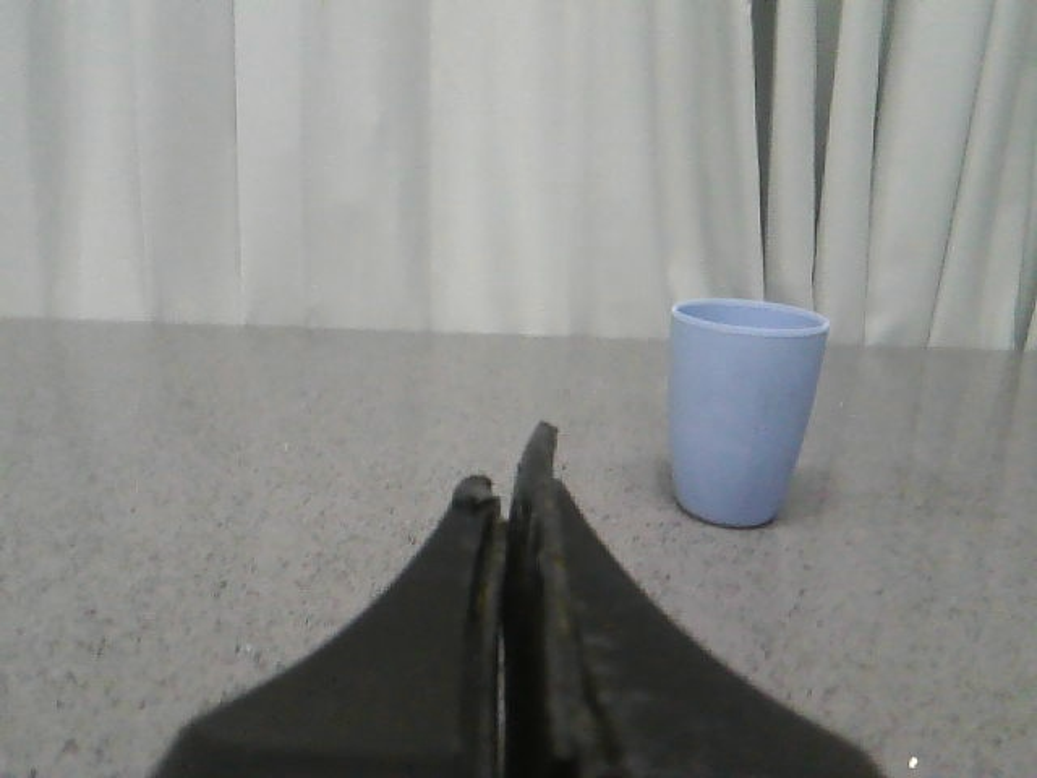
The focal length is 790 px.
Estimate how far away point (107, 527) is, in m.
0.387
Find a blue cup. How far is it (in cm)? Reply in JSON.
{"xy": [747, 357], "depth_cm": 38.0}
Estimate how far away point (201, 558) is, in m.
0.364
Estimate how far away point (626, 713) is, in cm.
6.1
